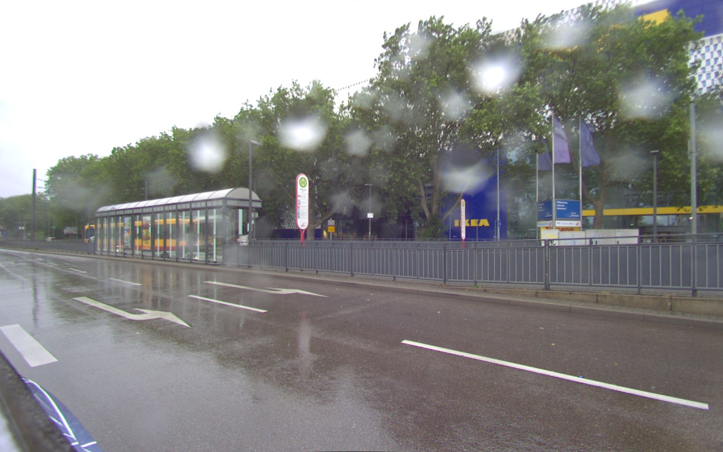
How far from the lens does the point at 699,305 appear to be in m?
5.70

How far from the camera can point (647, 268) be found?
6.19m

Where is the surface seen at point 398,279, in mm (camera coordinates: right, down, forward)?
(1103, 1370, 9727)

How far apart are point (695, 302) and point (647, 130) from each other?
2797 centimetres

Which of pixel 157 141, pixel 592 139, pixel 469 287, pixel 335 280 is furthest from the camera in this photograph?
pixel 157 141

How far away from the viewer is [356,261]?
1027cm

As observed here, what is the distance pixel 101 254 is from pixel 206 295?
14.0m

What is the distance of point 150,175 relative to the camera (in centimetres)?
6230

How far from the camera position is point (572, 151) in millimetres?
36758

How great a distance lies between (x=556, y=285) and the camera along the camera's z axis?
7.35 metres

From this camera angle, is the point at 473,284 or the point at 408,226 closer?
the point at 473,284

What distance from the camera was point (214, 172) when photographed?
150 feet

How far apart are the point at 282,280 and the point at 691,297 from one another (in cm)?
921

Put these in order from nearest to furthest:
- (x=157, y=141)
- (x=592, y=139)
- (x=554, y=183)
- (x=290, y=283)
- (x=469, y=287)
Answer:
(x=469, y=287) → (x=290, y=283) → (x=592, y=139) → (x=554, y=183) → (x=157, y=141)

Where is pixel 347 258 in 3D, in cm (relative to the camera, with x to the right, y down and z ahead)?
(-22, 92, 1047)

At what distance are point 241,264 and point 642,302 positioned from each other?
11741 millimetres

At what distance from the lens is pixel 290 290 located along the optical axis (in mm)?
12050

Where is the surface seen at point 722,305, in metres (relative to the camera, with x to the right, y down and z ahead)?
(5.40, 1.15, 5.53)

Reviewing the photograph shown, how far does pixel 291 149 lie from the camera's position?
37640mm

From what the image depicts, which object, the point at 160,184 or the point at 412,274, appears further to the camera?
the point at 160,184

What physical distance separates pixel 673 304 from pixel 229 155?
39.4 metres

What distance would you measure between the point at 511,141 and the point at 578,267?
916 inches

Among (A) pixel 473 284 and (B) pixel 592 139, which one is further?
(B) pixel 592 139
